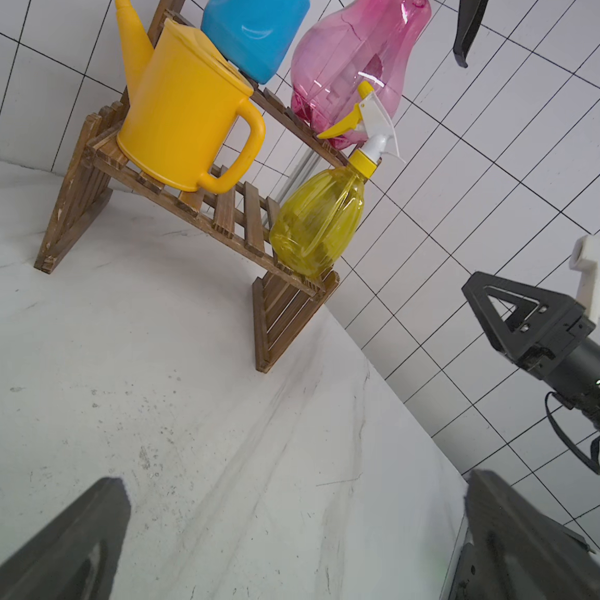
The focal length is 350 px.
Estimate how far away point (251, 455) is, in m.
0.374
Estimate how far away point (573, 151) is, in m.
0.597
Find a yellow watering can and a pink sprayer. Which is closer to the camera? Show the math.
Yellow watering can: at (190, 91), depth ≈ 31.1 cm
Pink sprayer: at (357, 46), depth ≈ 37.8 cm
Depths: 31.1 < 37.8
Answer: yellow watering can
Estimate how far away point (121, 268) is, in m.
0.451
